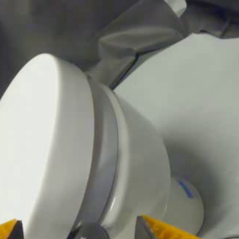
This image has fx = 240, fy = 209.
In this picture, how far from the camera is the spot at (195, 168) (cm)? 60.3
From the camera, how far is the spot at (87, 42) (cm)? 98.6
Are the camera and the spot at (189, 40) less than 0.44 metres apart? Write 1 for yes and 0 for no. 0
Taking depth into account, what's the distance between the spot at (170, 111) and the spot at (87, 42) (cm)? 50.4
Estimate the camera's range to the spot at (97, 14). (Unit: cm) 89.8
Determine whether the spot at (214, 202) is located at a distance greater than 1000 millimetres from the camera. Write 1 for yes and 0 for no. 0
